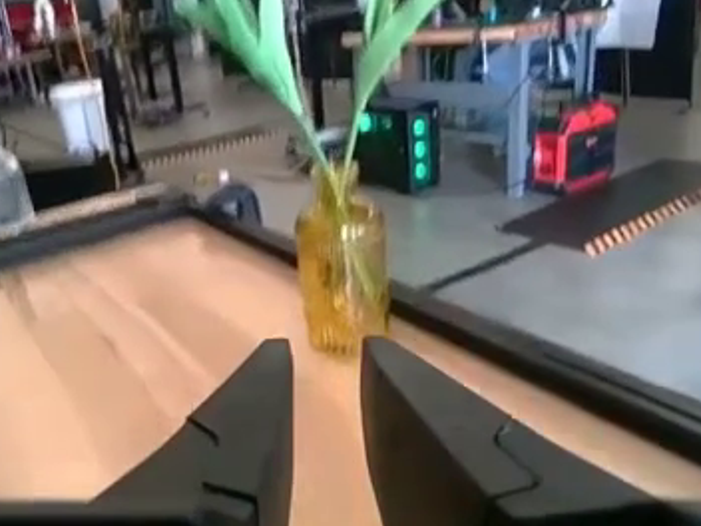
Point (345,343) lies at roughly 0.46 meters from the camera.
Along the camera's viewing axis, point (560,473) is 0.07 meters out.
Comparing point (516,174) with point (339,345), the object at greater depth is point (516,174).
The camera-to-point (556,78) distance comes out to 3.58 meters.
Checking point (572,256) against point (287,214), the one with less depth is point (572,256).
